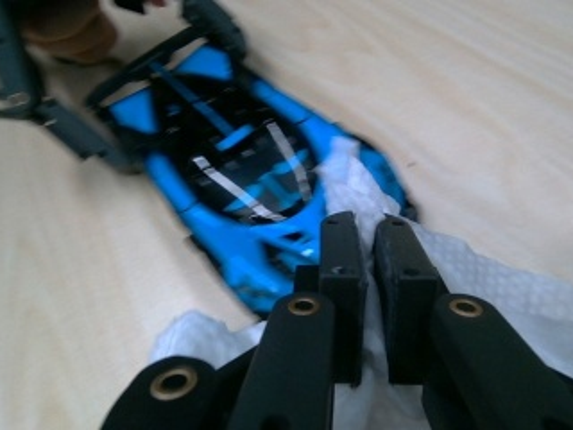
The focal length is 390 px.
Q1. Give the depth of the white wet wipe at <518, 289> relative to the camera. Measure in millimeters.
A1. 88 mm

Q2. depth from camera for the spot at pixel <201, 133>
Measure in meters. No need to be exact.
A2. 0.16 m

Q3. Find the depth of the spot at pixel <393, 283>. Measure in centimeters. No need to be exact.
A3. 7 cm

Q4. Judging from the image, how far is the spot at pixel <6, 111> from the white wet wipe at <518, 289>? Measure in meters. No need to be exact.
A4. 0.20 m

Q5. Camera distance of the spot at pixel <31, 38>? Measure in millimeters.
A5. 213 mm

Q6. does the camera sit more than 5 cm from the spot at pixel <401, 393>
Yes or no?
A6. Yes

